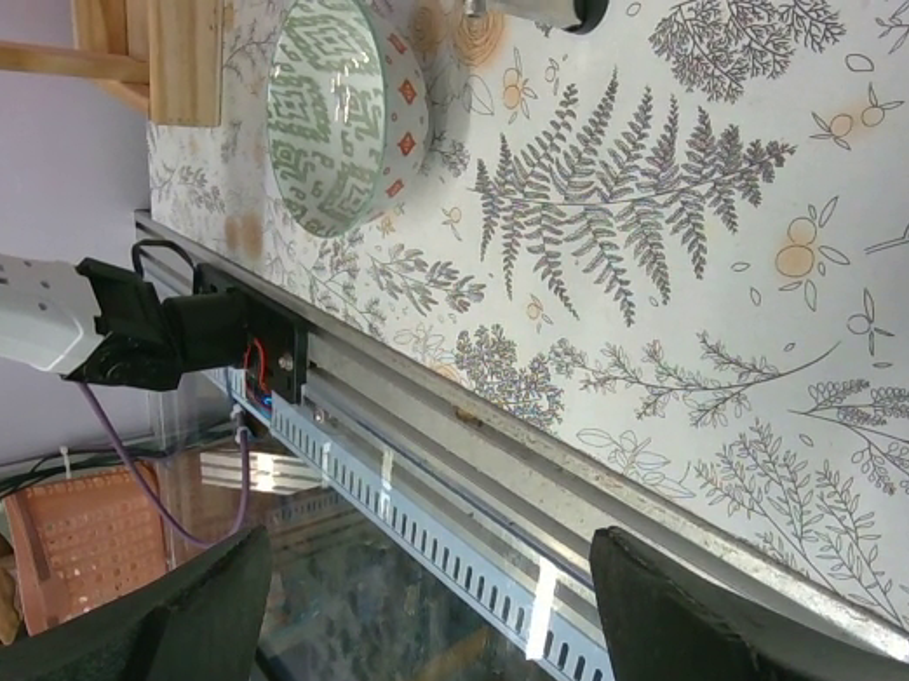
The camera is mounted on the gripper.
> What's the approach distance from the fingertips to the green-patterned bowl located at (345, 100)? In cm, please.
31.3
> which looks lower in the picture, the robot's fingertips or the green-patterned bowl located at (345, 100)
the robot's fingertips
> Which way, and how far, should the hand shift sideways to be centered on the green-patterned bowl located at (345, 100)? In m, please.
left: 0.052
